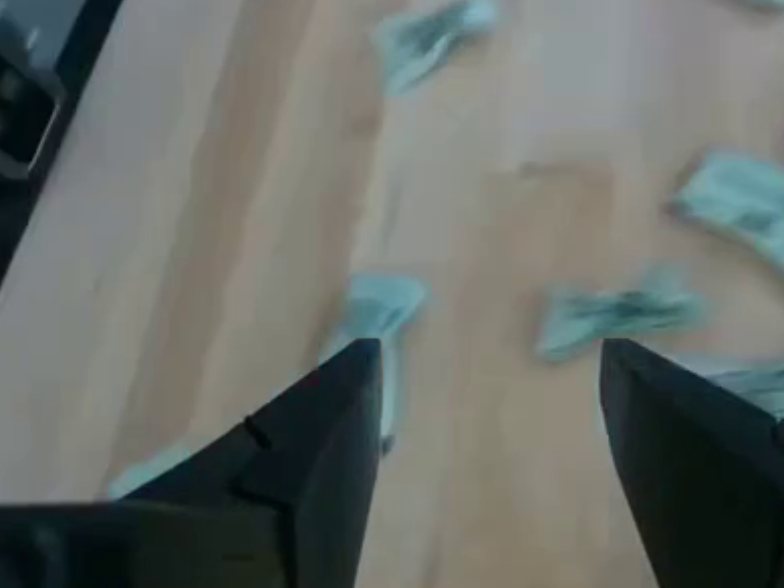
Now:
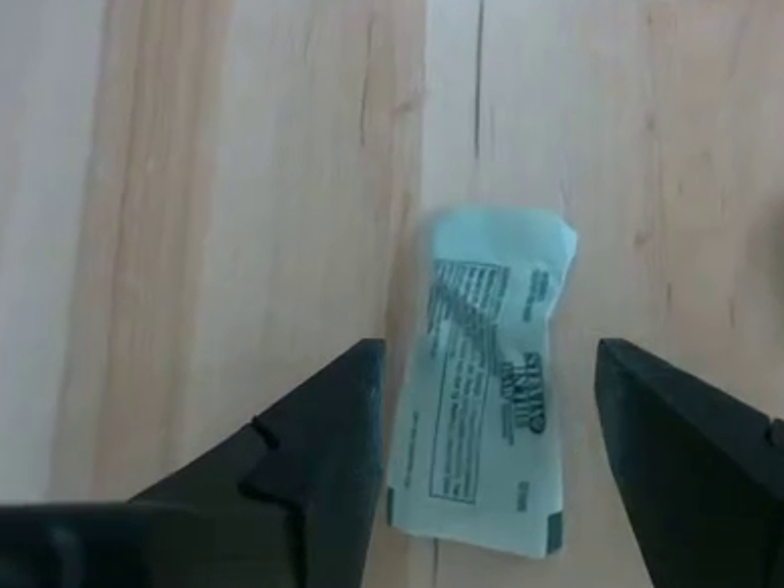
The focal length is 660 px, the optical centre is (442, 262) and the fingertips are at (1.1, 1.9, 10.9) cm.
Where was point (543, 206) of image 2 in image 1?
[411, 275]
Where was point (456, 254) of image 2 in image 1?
[359, 294]
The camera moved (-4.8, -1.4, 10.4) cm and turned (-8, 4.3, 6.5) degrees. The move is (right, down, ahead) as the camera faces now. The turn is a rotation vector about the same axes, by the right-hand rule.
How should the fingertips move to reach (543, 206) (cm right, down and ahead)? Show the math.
Match in image 1: (411, 275)
Lens distortion: small
Without the rotation = (411, 275) rotated by (8, -4.3, -6.5) degrees = (357, 189)
Shift in x = 357 − 543 = -186 px
Pixels from centre = 357 − 442 = -85 px
Depth = (focal length × move right − pixels from centre × move ahead) ÷ shift = (660 × (-4.8) − (-85) × 10.4) ÷ (-186) = (-3168 − (-884)) ÷ (-186) = -2284 ÷ (-186) = 12.3 cm
Right of the camera = (x − centre x) × depth ÷ focal length = (543 − 442) × 12.3 ÷ 660 = 1.9 cm
Down from the camera = (y − centre y) × depth ÷ focal length = (206 − 262) × 12.3 ÷ 660 = -1.0 cm
Offset = (right, down, depth) − fingertips = (1.9, -1.0, 12.3) − (1.1, 1.9, 10.9) = (0.8, -2.9, 1.4) cm
Between the fingers? no
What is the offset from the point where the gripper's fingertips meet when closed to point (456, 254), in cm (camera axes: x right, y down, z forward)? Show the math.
Match in image 1: (359, 294)
Lens distortion: small
Without the rotation = (359, 294) rotated by (8, -4.3, -6.5) degrees = (307, 214)
Shift in x = 307 − 456 = -149 px
Pixels from centre = 307 − 442 = -135 px
Depth = (focal length × move right − pixels from centre × move ahead) ÷ shift = (660 × (-4.8) − (-135) × 10.4) ÷ (-149) = (-3168 − (-1404)) ÷ (-149) = -1764 ÷ (-149) = 11.8 cm
Right of the camera = (x − centre x) × depth ÷ focal length = (456 − 442) × 11.8 ÷ 660 = 0.3 cm
Down from the camera = (y − centre y) × depth ÷ focal length = (254 − 262) × 11.8 ÷ 660 = -0.1 cm
Offset = (right, down, depth) − fingertips = (0.3, -0.1, 11.8) − (1.1, 1.9, 10.9) = (-0.8, -2.0, 0.9) cm
Between the fingers? no
